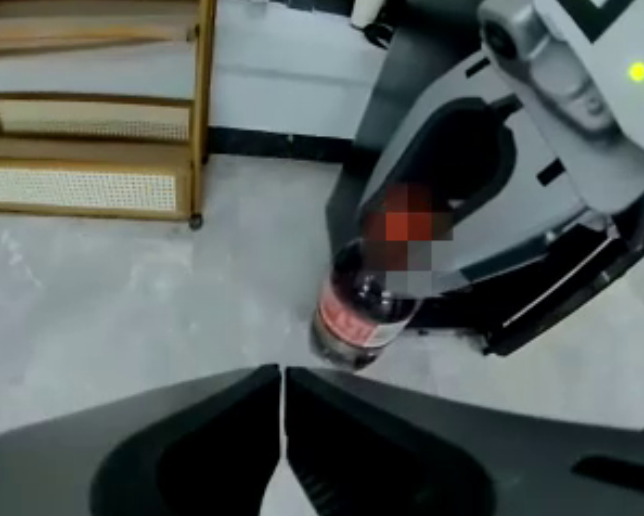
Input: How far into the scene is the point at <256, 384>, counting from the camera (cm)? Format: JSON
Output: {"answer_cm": 9.9}
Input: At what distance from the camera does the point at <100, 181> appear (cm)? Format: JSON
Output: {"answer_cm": 57.3}
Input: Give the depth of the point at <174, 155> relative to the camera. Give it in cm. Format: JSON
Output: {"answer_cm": 82.0}
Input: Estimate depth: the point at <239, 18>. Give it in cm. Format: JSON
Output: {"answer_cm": 66.4}
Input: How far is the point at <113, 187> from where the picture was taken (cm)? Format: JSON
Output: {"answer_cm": 59.4}
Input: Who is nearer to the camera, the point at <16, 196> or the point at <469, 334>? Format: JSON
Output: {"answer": "point at <16, 196>"}
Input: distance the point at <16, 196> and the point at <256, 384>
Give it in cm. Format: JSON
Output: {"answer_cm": 82.7}
